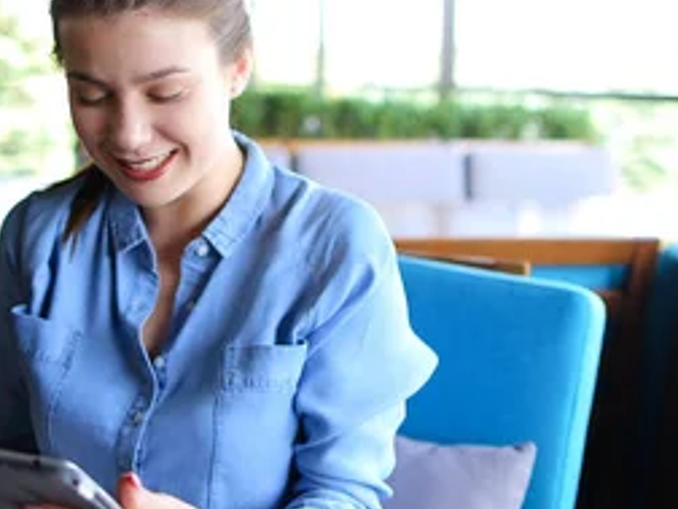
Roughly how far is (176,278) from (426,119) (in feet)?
15.5

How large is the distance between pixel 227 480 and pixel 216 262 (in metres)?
0.24

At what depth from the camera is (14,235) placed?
54.7 inches

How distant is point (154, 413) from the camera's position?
1.25m

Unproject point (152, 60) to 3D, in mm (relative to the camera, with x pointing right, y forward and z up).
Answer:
(-196, 1221, 203)

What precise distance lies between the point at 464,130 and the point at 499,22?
3.26m

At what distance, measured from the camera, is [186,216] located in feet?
4.49

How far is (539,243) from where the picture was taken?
2.45 meters

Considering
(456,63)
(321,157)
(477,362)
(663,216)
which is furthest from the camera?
(456,63)

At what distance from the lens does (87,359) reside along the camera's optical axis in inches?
50.7

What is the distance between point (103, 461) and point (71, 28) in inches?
18.2

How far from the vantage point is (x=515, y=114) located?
607 cm

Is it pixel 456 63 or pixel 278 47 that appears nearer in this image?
pixel 456 63

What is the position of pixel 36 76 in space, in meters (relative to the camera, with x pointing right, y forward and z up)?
(-4.07, 15.69, 2.39)

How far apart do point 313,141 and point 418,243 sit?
3.17 meters

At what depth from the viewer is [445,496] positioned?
1.59 metres

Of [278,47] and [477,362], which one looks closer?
[477,362]

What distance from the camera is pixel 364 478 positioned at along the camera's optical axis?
127cm

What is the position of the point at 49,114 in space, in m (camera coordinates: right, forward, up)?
(-3.43, 13.86, 1.66)

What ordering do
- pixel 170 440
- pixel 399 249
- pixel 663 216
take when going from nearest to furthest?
pixel 170 440 → pixel 399 249 → pixel 663 216

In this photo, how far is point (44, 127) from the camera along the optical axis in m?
13.9

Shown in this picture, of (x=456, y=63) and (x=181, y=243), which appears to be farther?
(x=456, y=63)

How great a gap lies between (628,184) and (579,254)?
456cm
